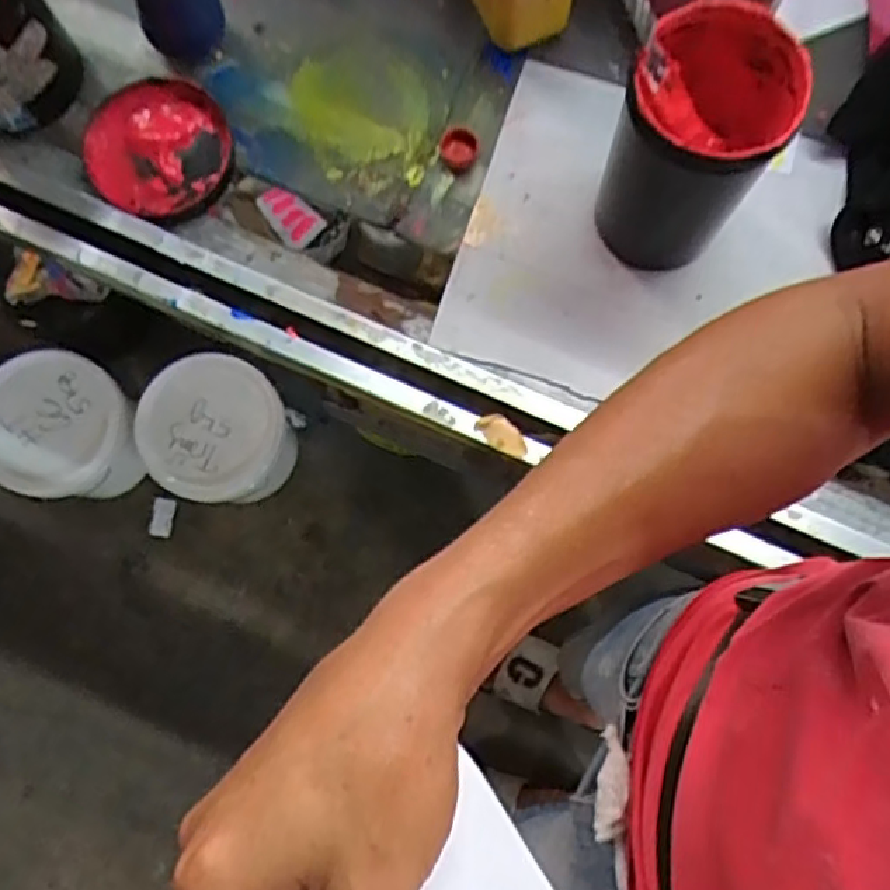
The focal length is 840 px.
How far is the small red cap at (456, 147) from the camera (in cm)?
64.8
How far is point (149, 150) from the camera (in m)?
0.625
